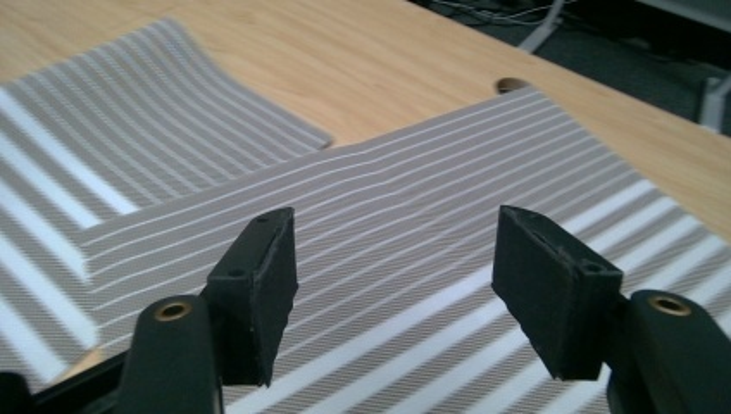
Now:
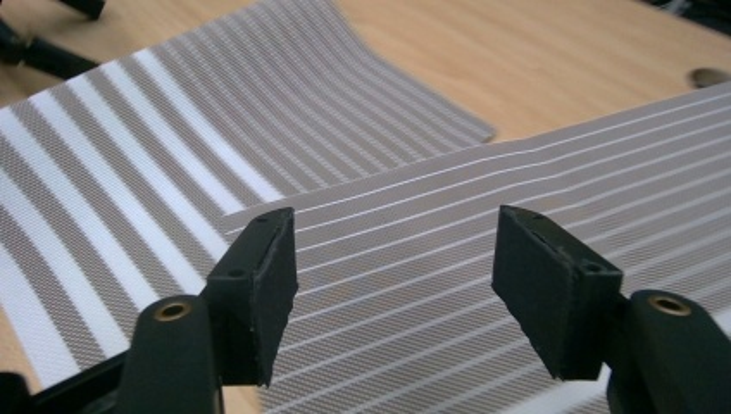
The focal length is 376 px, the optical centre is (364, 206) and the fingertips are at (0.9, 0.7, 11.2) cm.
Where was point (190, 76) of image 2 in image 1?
[48, 109]
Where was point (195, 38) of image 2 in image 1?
[51, 74]
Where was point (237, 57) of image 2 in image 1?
[97, 89]
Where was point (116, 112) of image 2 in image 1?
out of view
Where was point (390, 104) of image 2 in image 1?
[243, 122]
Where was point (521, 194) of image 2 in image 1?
[347, 189]
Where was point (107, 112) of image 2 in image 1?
out of view
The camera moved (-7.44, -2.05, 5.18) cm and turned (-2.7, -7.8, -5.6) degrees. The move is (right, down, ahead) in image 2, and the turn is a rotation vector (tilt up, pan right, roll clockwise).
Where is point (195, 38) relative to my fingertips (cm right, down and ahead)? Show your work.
Match in image 1: (51, 74)
Lens distortion: small
With the camera's turn undone = (51, 74) rotated by (2.7, 7.8, 5.6) degrees = (138, 42)
Parallax in x = 138 - 195 = -57 px
Pixels from centre = 138 - 364 = -226 px
Depth = (focal length × move right - pixels from centre × move ahead) / parallax = (376 × (-7.44) - (-226) × 5.18) / (-57) = (-2797.44 - (-1170.68)) / (-57) = -1626.76 / (-57) = 28.5 cm
Right of the camera ≈ -13.0 cm
Down from the camera ≈ -12.9 cm
From the fingertips = (right, down, depth) - fingertips = (-13.0, -12.9, 28.5) - (0.9, 0.7, 11.2) = (-13.9, -13.6, 17.3) cm
Between the fingers? no
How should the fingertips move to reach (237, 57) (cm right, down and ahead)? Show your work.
Match in image 1: (97, 89)
Lens distortion: small
With the camera's turn undone = (97, 89) rotated by (2.7, 7.8, 5.6) degrees = (176, 58)
Parallax in x = 176 - 237 = -61 px
Pixels from centre = 176 - 364 = -188 px
Depth = (focal length × move right - pixels from centre × move ahead) / parallax = (376 × (-7.44) - (-188) × 5.18) / (-61) = (-2797.44 - (-973.84)) / (-61) = -1823.6 / (-61) = 29.9 cm
Right of the camera ≈ -10.3 cm
Down from the camera ≈ -12.0 cm
From the fingertips = (right, down, depth) - fingertips = (-10.3, -12.0, 29.9) - (0.9, 0.7, 11.2) = (-11.2, -12.7, 18.7) cm
Between the fingers? no
